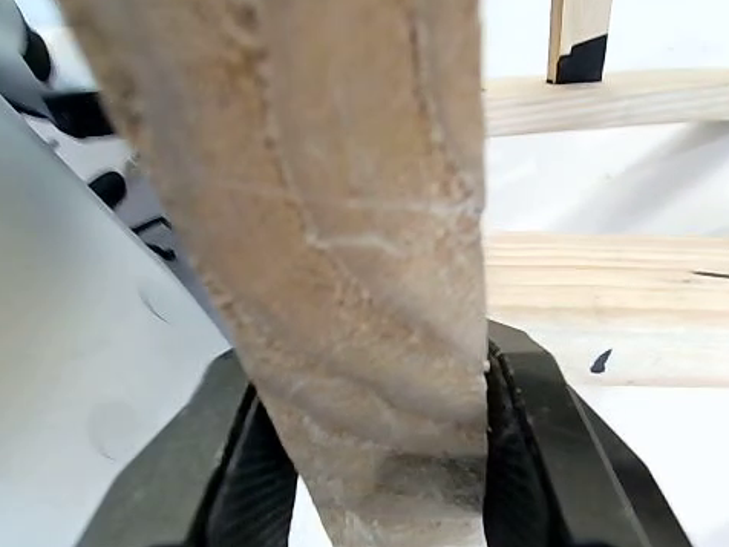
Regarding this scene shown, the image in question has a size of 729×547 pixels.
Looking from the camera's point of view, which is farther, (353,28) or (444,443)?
(444,443)

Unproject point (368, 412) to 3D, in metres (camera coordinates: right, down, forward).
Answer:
(0.001, 0.019, 0.062)

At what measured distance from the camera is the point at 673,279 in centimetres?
14.2

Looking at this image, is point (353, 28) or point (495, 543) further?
point (495, 543)

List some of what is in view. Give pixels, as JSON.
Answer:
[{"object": "board", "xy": [325, 193]}]

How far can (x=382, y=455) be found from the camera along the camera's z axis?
66 mm

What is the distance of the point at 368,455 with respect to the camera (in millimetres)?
66

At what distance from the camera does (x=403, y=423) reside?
0.206 feet

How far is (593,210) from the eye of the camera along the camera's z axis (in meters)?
0.254

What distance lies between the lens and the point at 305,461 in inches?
2.62

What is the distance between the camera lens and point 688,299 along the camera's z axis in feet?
0.449

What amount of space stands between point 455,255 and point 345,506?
0.046 metres

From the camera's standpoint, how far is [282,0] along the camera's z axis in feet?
0.143

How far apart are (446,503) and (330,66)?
65 mm

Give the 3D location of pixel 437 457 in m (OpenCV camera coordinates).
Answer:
(0.011, 0.027, 0.066)

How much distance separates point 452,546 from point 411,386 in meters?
0.043
